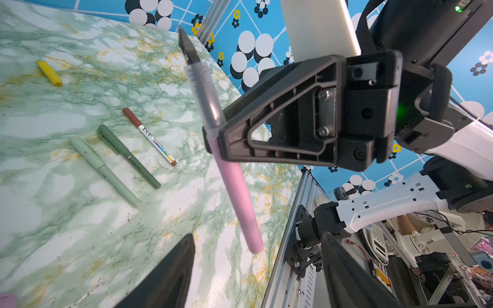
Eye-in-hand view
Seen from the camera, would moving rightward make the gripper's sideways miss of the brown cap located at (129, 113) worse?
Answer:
yes
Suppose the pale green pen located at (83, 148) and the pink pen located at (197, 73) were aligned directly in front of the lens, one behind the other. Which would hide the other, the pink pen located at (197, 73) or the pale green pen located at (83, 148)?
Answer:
the pink pen
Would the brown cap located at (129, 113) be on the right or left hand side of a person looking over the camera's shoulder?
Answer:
left
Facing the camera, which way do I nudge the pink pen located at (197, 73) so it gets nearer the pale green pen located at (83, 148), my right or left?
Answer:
right
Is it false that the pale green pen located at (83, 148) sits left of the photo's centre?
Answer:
no
